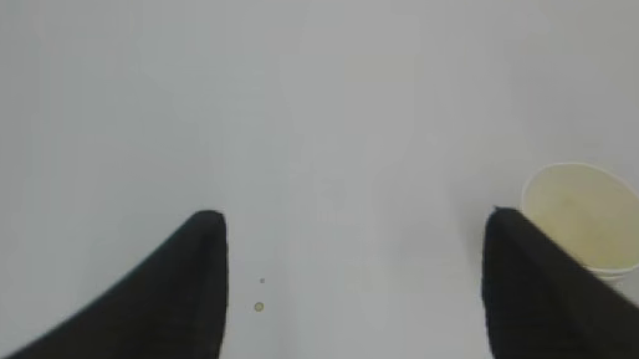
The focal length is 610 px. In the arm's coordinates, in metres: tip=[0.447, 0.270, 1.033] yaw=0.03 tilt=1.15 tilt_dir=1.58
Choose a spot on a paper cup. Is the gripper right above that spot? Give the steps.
Paper cup: pixel (593, 218)
Where the gripper would land: below the picture
Offset right in the picture ≈ 0.161 m
Offset up in the picture ≈ 0.151 m
Picture right, in the arm's axes = (cos(yaw), sin(yaw)) = (cos(0.03), sin(0.03)) = (1.000, 0.030)
Picture up, in the arm's axes = (-sin(yaw), cos(yaw)) = (-0.030, 1.000)
Move = offset right × picture right + offset up × picture up = 0.161 × (1.000, 0.030) + 0.151 × (-0.030, 1.000) = (0.156, 0.156) m
New position = tip + move = (0.447, 0.270) + (0.156, 0.156) = (0.603, 0.426) m
Distance to move = √(0.156² + 0.156²) = 0.221 m
Lined up (within 0.02 m)? 0.221 ≥ 0.02, so no
